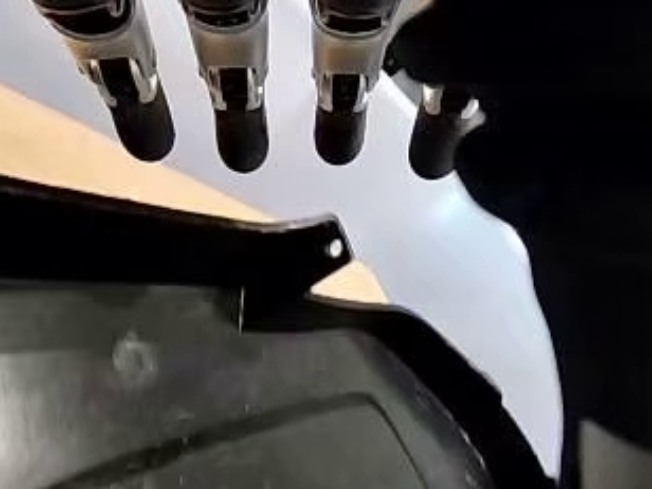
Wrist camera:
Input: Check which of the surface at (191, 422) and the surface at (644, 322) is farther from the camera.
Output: The surface at (191, 422)
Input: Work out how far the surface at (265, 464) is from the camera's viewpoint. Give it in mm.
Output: 170 mm
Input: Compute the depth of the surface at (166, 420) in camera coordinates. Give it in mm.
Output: 159 mm
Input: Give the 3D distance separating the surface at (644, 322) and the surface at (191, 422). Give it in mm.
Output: 124 mm
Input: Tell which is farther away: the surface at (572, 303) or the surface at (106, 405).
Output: The surface at (106, 405)
